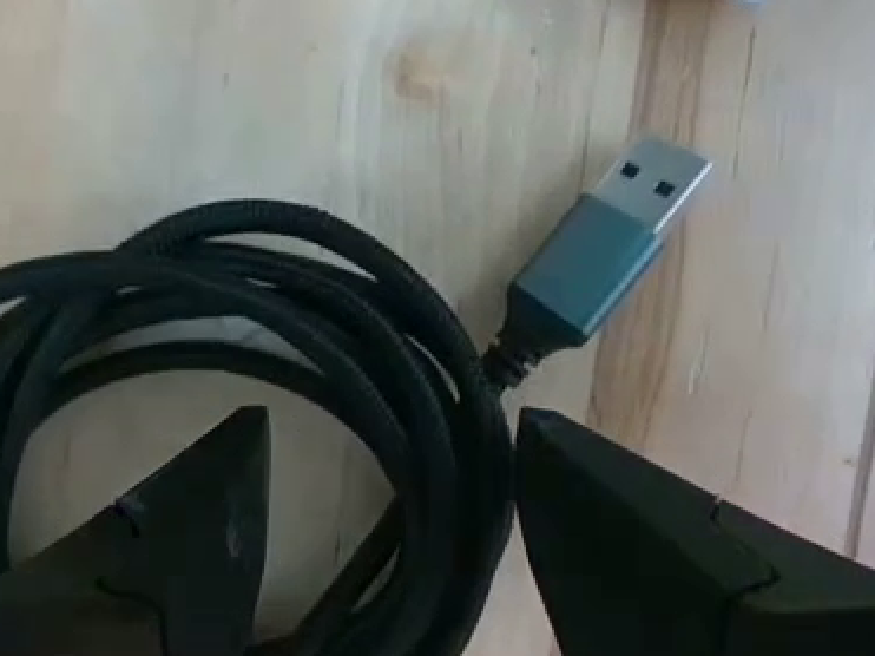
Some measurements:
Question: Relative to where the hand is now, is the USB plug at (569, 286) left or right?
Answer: Right

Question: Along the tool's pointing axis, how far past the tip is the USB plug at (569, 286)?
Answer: 9 millimeters

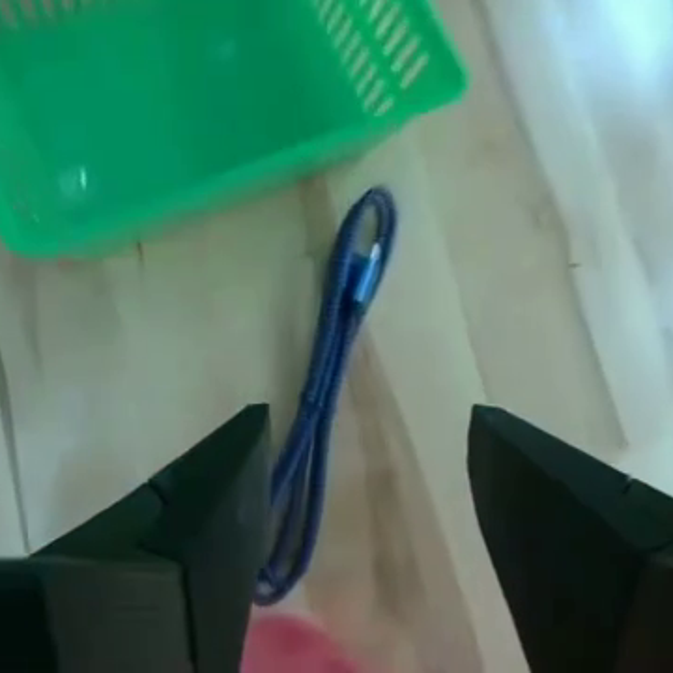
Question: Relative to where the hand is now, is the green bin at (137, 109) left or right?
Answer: Left

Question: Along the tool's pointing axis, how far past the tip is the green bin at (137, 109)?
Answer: 150 millimeters

